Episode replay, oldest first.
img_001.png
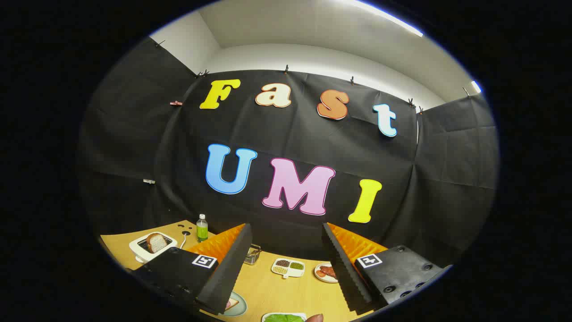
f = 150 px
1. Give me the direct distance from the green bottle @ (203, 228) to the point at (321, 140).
81.1 cm.
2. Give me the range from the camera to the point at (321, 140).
76.6 cm.
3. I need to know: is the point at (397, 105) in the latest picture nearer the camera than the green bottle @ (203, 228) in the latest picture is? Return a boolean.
False
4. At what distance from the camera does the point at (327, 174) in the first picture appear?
73.8 cm.
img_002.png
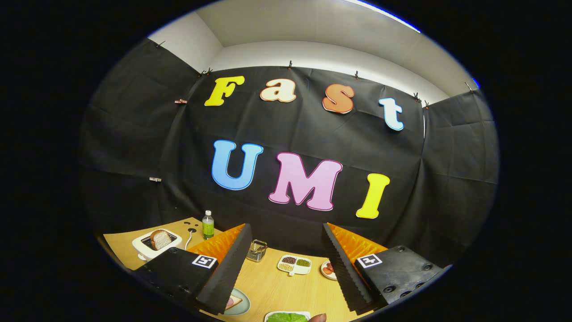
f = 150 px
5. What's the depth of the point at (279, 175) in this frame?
75.1 cm.
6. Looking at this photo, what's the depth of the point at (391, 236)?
65.5 cm.
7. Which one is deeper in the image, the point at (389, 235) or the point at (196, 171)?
The point at (196, 171).
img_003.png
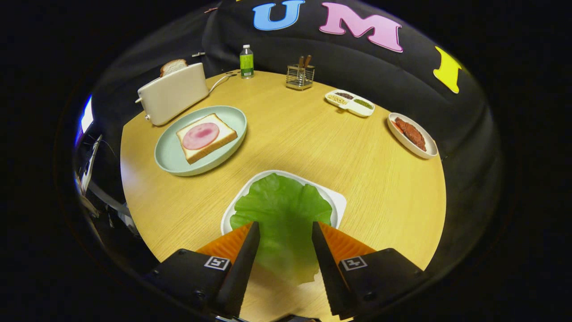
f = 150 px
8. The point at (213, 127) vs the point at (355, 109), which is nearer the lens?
The point at (213, 127).
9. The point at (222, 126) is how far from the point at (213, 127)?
1.9 cm.
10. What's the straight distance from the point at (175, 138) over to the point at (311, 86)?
50.7 cm.
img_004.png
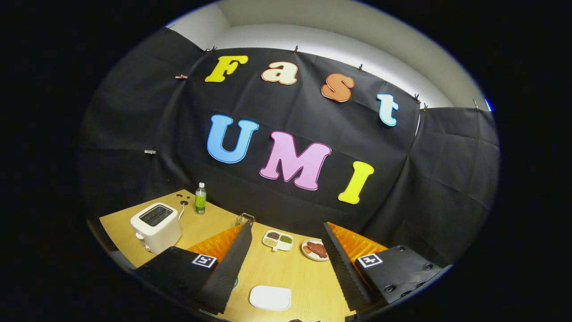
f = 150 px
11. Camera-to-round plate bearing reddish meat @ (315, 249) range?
61.8 cm.
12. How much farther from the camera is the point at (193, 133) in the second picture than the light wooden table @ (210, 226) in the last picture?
24.7 cm.
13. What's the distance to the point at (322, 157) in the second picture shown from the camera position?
73.7 cm.
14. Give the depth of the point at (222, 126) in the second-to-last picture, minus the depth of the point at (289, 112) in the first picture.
-53.8 cm.
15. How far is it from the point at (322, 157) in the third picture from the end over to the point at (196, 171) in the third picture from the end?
79.5 cm.
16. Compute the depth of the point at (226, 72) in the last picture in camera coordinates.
76.5 cm.
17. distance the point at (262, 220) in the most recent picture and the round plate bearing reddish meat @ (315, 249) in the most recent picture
38.8 cm.
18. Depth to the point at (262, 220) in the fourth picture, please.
84.7 cm.
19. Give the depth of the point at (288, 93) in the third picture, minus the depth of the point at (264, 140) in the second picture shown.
-34.6 cm.
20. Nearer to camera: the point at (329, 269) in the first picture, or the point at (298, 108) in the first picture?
The point at (329, 269) in the first picture.
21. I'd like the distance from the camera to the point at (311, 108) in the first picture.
79.2 cm.
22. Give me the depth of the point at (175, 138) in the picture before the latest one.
25.6 cm.
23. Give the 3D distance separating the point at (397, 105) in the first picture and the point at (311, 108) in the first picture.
66.2 cm.
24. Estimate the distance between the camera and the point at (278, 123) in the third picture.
32.3 cm.
